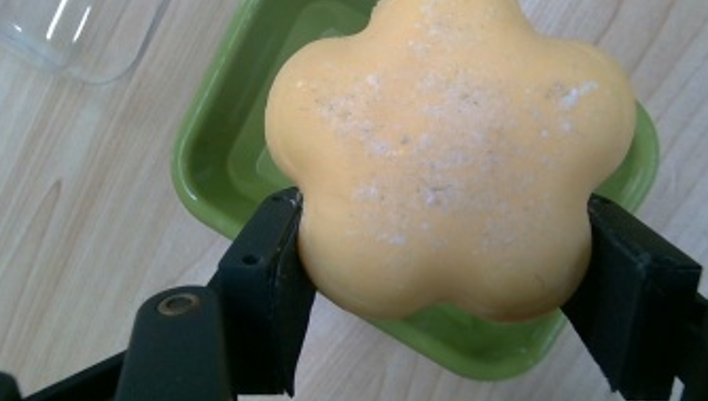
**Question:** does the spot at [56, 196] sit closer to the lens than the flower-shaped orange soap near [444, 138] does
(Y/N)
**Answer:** N

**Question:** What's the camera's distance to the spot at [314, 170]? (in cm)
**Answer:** 7.7

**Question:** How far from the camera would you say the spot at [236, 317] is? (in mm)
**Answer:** 73

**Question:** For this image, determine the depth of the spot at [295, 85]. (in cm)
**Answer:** 7.7

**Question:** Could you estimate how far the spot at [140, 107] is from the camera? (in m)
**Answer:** 0.188

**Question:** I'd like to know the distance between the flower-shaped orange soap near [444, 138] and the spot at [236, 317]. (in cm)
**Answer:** 4.3

